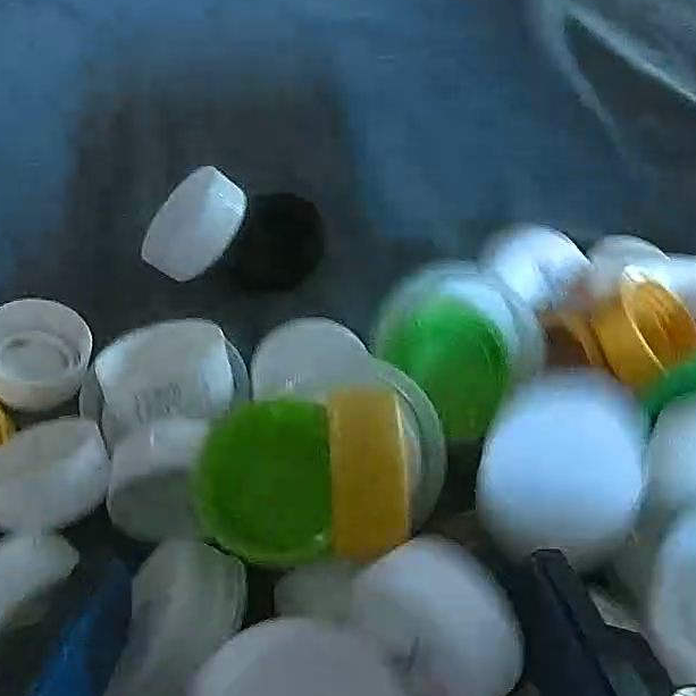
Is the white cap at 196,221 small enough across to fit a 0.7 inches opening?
nope
